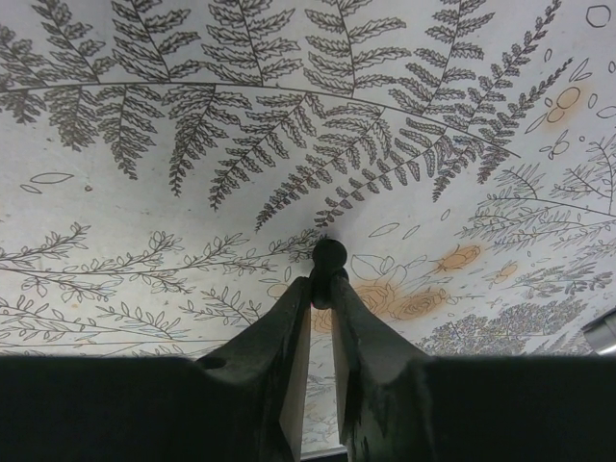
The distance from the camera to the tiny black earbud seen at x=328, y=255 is 15 centimeters.
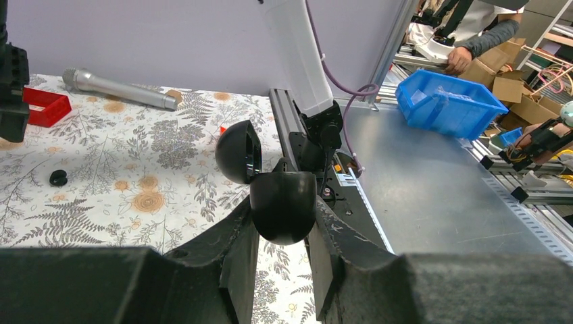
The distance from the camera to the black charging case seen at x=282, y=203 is 10 centimeters.
